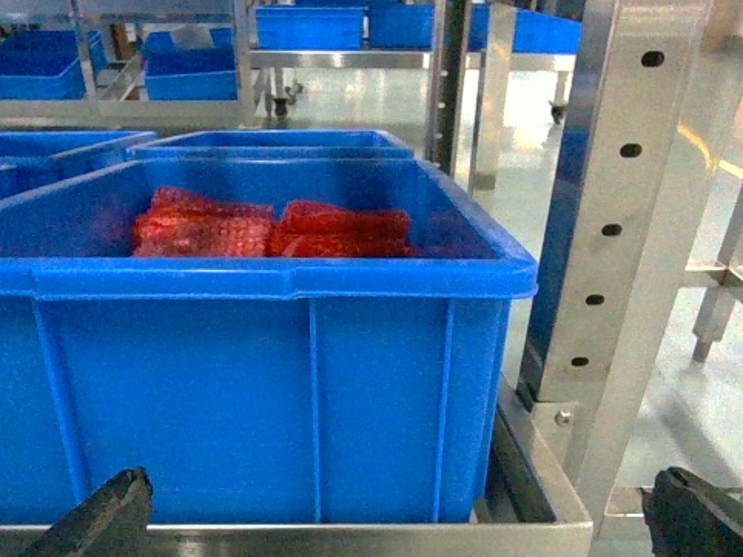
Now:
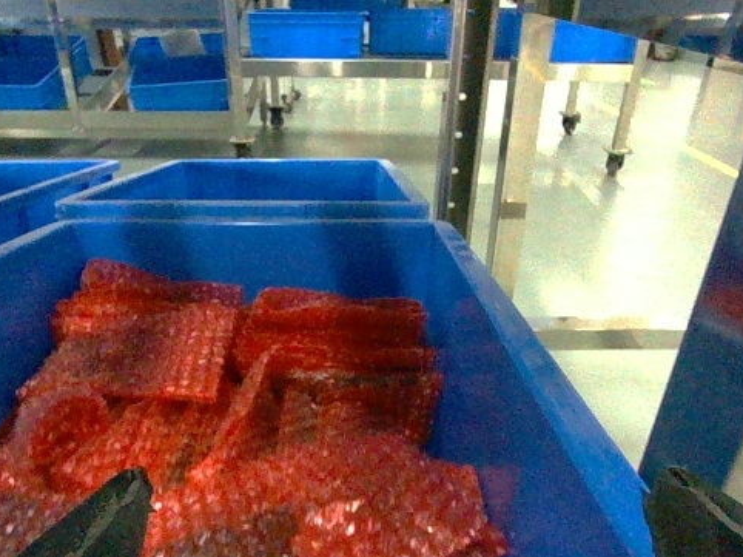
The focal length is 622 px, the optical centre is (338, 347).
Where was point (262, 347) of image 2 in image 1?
[290, 241]
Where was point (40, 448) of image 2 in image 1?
hidden
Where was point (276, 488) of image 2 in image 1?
hidden
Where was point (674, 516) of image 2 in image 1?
on the gripper
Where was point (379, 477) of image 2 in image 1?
hidden
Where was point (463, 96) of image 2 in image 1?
[444, 71]
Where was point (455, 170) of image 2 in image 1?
[439, 133]
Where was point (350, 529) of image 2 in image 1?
hidden
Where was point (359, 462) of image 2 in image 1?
hidden
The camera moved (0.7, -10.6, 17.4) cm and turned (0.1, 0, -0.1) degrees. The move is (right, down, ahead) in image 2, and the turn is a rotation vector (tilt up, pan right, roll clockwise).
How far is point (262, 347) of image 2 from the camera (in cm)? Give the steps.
Same point in image 1: (290, 241)
Lens distortion: small
With the camera's turn undone = (290, 241) rotated by (-0.1, 0, 0.1) degrees = (290, 242)
Parallax in y = 242 - 347 = -105 px
Pixels from centre = 242 - 347 = -105 px
Depth = (focal length * move down - pixels from centre * move ahead) / parallax = (622 * (-10.6) - (-105) * 17.4) / (-105) = (-6593.2 - (-1827)) / (-105) = -4766.2 / (-105) = 45.4 cm
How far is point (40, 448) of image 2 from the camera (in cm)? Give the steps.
Same point in image 1: hidden, so can't triangulate
Depth by eye ~ 34.1 cm
